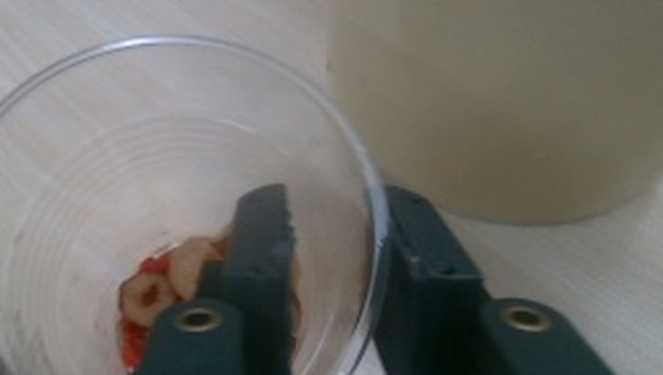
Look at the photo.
Q1. Which sits further from the lens, the spot at (x=475, y=31) or the spot at (x=131, y=21)?
A1. Probably the spot at (x=131, y=21).

Q2. Tell me the distance from the viewpoint to the spot at (x=437, y=19). Round it.
A2. Estimated at 14 centimeters.

Q3. What's the camera depth reading for the beige container located at (x=554, y=39)? Round it.
A3. 13 centimeters, roughly.

Q4. the spot at (x=123, y=1) further than 60 centimeters from cam
A4. Nope

Q5. Can you tell how far the spot at (x=613, y=276) is from the camera? Round it.
A5. Close to 18 centimeters.

